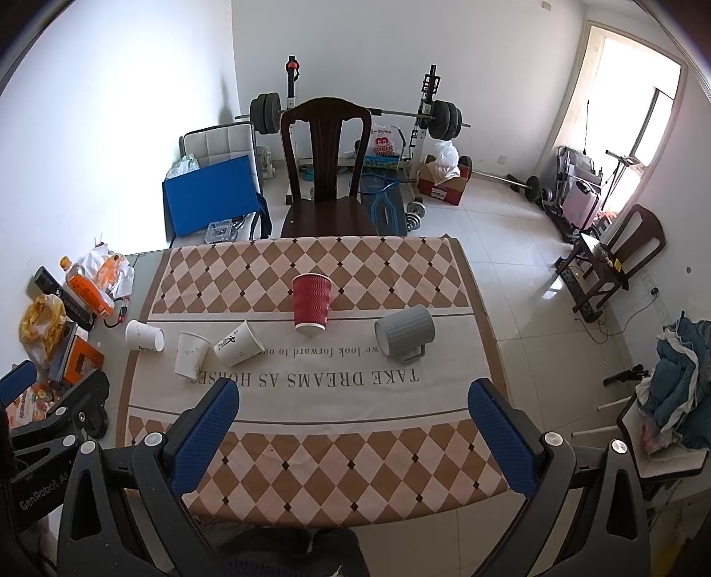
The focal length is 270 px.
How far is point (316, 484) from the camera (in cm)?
41.8
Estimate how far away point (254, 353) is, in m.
0.522
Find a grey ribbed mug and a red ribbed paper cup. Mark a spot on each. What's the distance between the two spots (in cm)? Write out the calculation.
Grey ribbed mug: pixel (405, 335), depth ≈ 51.9 cm
Red ribbed paper cup: pixel (312, 302), depth ≈ 55.3 cm
Gap across the image ≈ 19.3 cm
Depth gap = 55.3 - 51.9 = 3.4 cm
Straight-line distance = √(gap across the image² + depth gap²) = √(19.3² + 3.4²) = 19.6 cm
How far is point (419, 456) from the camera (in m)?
0.456
